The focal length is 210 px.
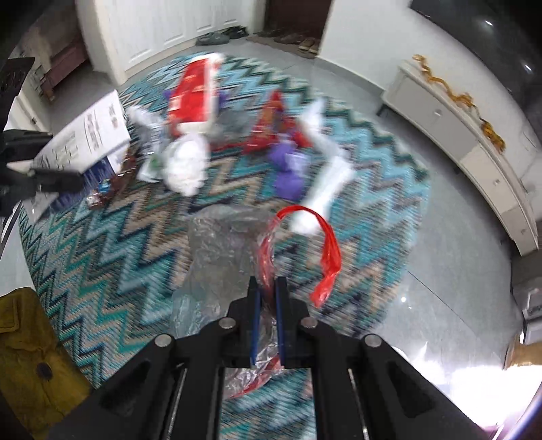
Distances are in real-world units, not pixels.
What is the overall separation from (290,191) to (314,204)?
2.8cm

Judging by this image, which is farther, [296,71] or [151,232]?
[296,71]

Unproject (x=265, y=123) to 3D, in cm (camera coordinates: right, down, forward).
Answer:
(-0.3, -11.8, 21.4)

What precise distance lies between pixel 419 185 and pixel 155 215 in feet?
1.21

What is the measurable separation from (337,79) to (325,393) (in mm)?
1683

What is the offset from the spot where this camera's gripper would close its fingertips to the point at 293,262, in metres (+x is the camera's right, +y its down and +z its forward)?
(0.024, -0.003, 0.072)

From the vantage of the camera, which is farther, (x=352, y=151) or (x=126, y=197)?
(x=352, y=151)

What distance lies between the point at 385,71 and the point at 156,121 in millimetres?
1531

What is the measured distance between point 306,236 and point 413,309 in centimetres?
75.6

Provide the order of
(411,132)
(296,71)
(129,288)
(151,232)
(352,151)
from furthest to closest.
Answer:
(296,71), (411,132), (352,151), (151,232), (129,288)

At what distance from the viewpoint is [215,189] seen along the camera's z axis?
22.2 cm

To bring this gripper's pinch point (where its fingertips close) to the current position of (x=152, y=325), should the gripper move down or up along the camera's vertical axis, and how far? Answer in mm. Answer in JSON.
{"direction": "down", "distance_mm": 59}

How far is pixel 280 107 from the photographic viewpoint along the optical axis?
0.665ft

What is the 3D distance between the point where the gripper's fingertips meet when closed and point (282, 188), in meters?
0.12

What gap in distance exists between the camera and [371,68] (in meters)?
1.00

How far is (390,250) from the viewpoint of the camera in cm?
21.4

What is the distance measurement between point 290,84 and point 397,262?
33.4 cm

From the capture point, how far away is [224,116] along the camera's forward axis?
248 mm

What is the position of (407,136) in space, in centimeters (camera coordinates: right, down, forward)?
(89.0, -58.6, 101.6)

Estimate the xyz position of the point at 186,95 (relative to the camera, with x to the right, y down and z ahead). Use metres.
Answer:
(-0.103, -0.167, 0.208)

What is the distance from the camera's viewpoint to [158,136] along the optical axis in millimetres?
197

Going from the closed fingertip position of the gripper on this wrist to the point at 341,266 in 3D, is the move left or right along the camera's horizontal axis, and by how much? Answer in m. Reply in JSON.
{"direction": "right", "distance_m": 0.075}

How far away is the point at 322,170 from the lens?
246 mm

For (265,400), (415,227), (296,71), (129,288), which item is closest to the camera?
(265,400)

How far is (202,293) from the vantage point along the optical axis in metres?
0.11

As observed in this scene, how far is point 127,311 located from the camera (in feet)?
0.54

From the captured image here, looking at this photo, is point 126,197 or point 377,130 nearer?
point 126,197
